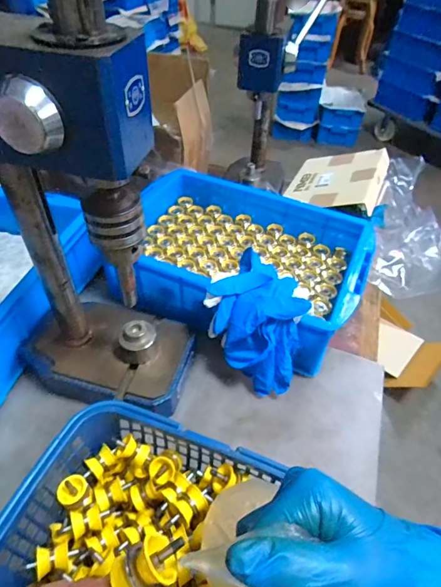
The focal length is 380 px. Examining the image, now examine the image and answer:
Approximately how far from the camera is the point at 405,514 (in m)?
0.894

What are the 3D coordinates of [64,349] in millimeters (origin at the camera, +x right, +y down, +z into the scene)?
(-191, 69, 471)

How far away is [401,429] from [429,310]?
0.463m

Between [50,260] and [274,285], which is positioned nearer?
[50,260]

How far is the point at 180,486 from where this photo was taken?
336mm

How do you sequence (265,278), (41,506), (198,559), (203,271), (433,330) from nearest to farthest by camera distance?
(198,559) → (41,506) → (265,278) → (203,271) → (433,330)

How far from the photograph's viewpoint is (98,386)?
442mm

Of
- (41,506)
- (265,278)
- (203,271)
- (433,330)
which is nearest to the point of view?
(41,506)

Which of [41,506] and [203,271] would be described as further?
[203,271]

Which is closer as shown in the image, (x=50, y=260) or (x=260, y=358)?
(x=50, y=260)

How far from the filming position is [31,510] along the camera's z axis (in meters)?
0.317

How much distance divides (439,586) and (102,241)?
32.1cm

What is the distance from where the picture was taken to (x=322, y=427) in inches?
18.60

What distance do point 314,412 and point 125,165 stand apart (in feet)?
1.223

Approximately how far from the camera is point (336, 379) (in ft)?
1.699

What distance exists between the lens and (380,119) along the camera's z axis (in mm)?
2170

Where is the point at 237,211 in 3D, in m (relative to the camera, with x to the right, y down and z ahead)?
(0.029, -0.142, 0.668)

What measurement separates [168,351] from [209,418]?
9.7 cm

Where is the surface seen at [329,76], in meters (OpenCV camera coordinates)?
(0.647, -1.288, 2.278)

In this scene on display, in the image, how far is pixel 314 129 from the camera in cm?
213.0

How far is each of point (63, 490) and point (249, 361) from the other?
0.757ft

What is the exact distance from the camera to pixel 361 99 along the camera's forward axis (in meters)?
2.148
